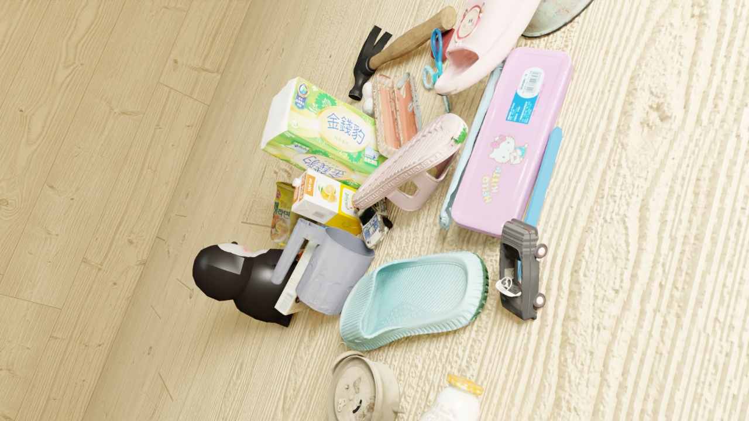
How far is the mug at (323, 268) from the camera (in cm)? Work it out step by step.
Endpoints: (344, 230), (301, 302)
True size ~ 12.1 cm
Size in the image = sqrt((344 - 301)**2 + (302 - 230)**2) = 84 px
Focal length ~ 540 px
Distance = focal length * true size / size in the image = 540 * 12.1 / 84 = 77.8 cm
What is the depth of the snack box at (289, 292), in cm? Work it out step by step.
Endpoints: (309, 221), (287, 315)
True size ~ 15.4 cm
Size in the image = sqrt((309 - 287)**2 + (315 - 221)**2) = 97 px
Distance = focal length * true size / size in the image = 540 * 15.4 / 97 = 85.7 cm
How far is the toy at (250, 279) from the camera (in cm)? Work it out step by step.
Endpoints: (192, 269), (294, 269)
True size ~ 17.8 cm
Size in the image = 294 - 192 = 102 px
Distance = focal length * true size / size in the image = 540 * 17.8 / 102 = 94.2 cm
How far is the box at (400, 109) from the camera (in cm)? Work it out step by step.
Endpoints: (380, 73), (390, 157)
True size ~ 13.1 cm
Size in the image = sqrt((390 - 380)**2 + (157 - 73)**2) = 85 px
Distance = focal length * true size / size in the image = 540 * 13.1 / 85 = 83.2 cm
